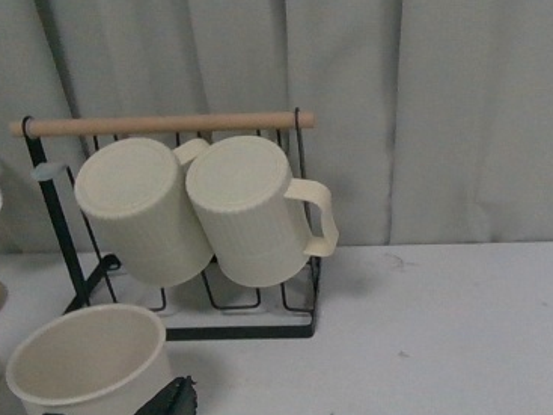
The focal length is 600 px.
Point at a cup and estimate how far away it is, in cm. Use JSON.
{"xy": [247, 196], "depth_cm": 41.3}
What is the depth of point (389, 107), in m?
0.537
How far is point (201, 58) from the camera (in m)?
0.497
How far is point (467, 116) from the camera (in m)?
0.535
